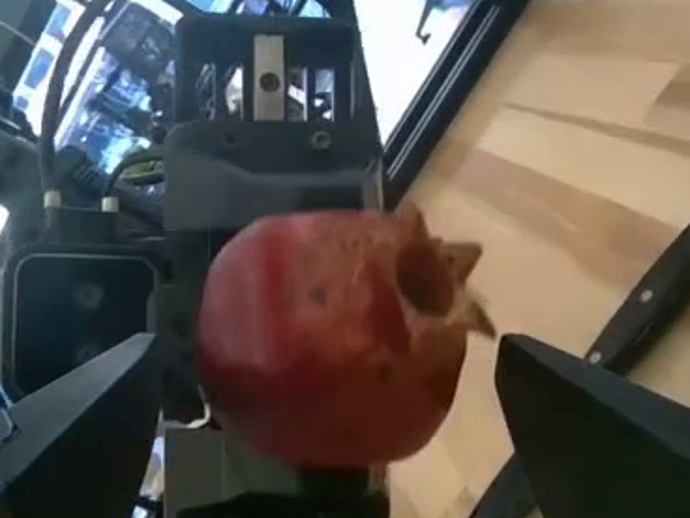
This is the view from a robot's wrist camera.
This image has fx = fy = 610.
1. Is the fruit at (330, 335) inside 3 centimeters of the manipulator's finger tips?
Yes.
